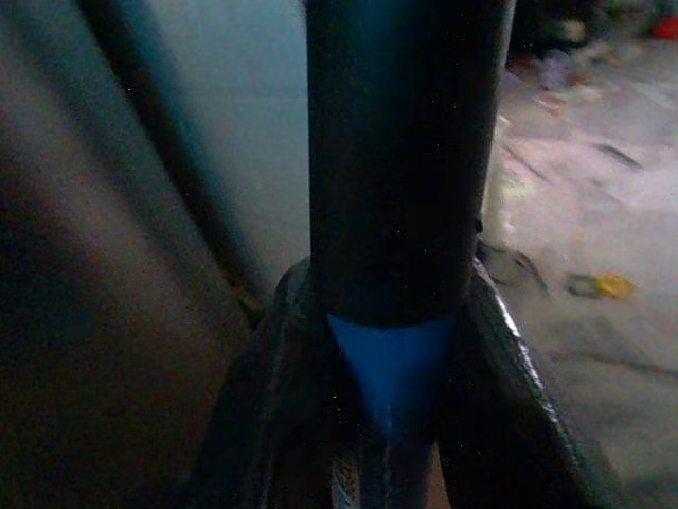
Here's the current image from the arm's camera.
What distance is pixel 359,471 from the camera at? Its depth is about 7.4 centimeters.
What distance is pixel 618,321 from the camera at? Its depth is about 104.0 centimeters.
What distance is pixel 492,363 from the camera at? Its depth is about 6.1 centimeters.
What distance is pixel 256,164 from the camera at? Its depth is about 69.4 centimeters.
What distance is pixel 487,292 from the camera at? Its depth is about 7.0 centimeters.
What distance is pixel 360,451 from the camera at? Its depth is about 7.1 centimeters.
